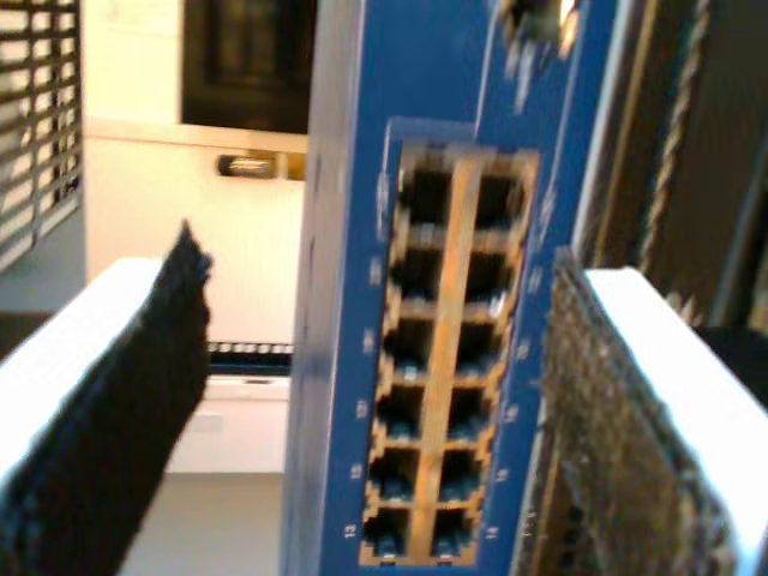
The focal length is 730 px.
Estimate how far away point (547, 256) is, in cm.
14.1
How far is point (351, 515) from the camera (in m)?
0.153
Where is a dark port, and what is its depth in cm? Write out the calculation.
Pixel: (399, 411)
Endpoints: (396, 438), (401, 387)
Apparent size = √((401 − 396)² + (438 − 387)²) = 51 px
Real size ≈ 1.0 cm
Distance from the camera = focal length × real size ÷ apparent size = 730 × 1.0 ÷ 51 = 14.3 cm
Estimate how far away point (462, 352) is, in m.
0.148
